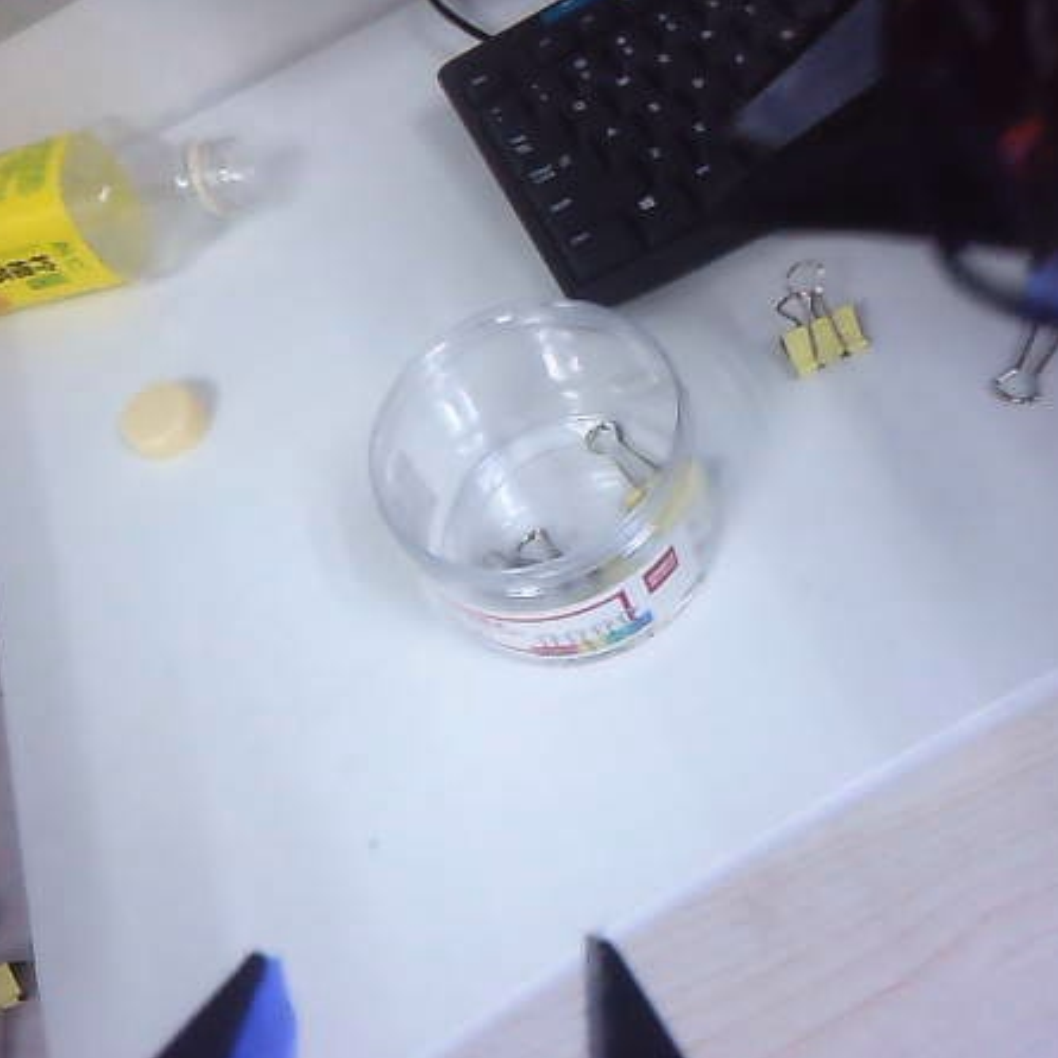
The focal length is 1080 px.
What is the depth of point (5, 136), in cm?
53.6
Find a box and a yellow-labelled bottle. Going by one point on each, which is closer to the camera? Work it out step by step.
Box: pixel (543, 474), depth ≈ 39.2 cm
Yellow-labelled bottle: pixel (48, 212), depth ≈ 46.2 cm
Depths: 39.2 < 46.2
Closer to the camera: box
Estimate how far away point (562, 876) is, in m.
0.324
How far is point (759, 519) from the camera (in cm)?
36.2
